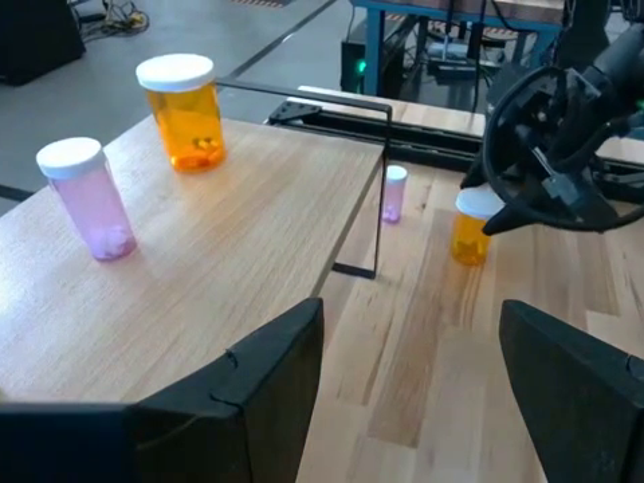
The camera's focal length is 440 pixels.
1. Judging from the image, how far is the pink bottle near (73,158) from the white cap near (177,73)? In centimeters, please.
9.2
2. Depth estimate for the white cap near (177,73), please. In centimeters, please.
26.0
3. I want to know how far the pink bottle near (73,158) is from the camera. In centimeters, please.
19.7
4. Say the depth of the smaller orange bottle near (478,201). In centimeters, please.
42.3
